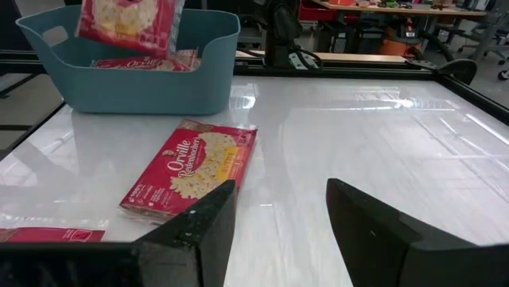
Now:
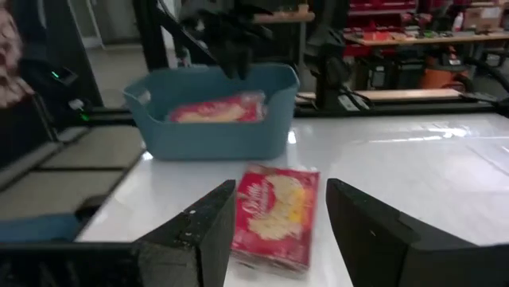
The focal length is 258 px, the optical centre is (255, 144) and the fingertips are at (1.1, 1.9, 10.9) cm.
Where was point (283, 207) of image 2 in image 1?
[211, 165]
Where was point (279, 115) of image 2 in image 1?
[217, 66]
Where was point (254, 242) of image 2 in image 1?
[172, 202]
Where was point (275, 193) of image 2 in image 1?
[206, 150]
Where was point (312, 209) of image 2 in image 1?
[243, 167]
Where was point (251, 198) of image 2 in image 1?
[178, 154]
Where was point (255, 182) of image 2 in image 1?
[186, 139]
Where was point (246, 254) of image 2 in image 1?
[162, 214]
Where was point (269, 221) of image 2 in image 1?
[193, 179]
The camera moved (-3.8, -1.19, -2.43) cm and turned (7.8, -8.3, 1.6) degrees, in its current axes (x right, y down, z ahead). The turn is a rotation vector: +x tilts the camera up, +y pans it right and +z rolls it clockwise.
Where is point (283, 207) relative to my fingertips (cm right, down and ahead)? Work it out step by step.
Match in image 1: (211, 165)
Lens distortion: small
Corrected for the turn = (211, 165) rotated by (-7.8, 8.3, -1.6) degrees = (249, 201)
Parallax in x = 249 - 283 = -34 px
Pixels from centre = 249 - 255 = -6 px
Depth = (focal length · move right - pixels from centre · move ahead) / parallax = (258 · (-3.8) - (-6) · (-2.43)) / (-34) = (-980.4 - 14.58) / (-34) = -994.98 / (-34) = 29.3 cm
Right of the camera = (x - centre x) · depth / focal length = (283 - 255) · 29.3 / 258 = 3.2 cm
Down from the camera = (y - centre y) · depth / focal length = (207 - 144) · 29.3 / 258 = 7.2 cm
Offset = (right, down, depth) - fingertips = (3.2, 7.2, 29.3) - (1.1, 1.9, 10.9) = (2.1, 5.3, 18.4) cm
Is that point where the fingertips would close? no
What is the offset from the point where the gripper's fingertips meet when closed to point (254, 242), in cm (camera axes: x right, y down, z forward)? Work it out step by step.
Match in image 1: (172, 202)
Lens distortion: small
Corrected for the turn = (172, 202) rotated by (-7.8, 8.3, -1.6) degrees = (211, 239)
Parallax in x = 211 - 254 = -43 px
Pixels from centre = 211 - 255 = -44 px
Depth = (focal length · move right - pixels from centre · move ahead) / parallax = (258 · (-3.8) - (-44) · (-2.43)) / (-43) = (-980.4 - 106.92) / (-43) = -1087.32 / (-43) = 25.3 cm
Right of the camera = (x - centre x) · depth / focal length = (254 - 255) · 25.3 / 258 = -0.1 cm
Down from the camera = (y - centre y) · depth / focal length = (242 - 144) · 25.3 / 258 = 9.6 cm
Offset = (right, down, depth) - fingertips = (-0.1, 9.6, 25.3) - (1.1, 1.9, 10.9) = (-1.2, 7.7, 14.4) cm
Is that point where the fingertips would close? no
